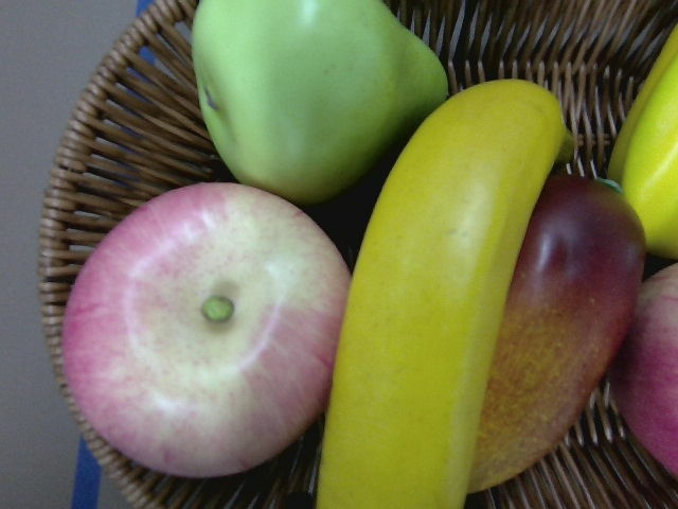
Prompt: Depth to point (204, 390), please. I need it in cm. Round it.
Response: 12 centimetres

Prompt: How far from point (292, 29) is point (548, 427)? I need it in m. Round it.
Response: 0.13 metres

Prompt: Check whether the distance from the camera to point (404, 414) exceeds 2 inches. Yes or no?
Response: yes

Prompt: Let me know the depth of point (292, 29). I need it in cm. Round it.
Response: 13 centimetres

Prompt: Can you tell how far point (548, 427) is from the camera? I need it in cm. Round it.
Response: 14 centimetres

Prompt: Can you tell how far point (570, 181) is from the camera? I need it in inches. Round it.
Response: 6 inches

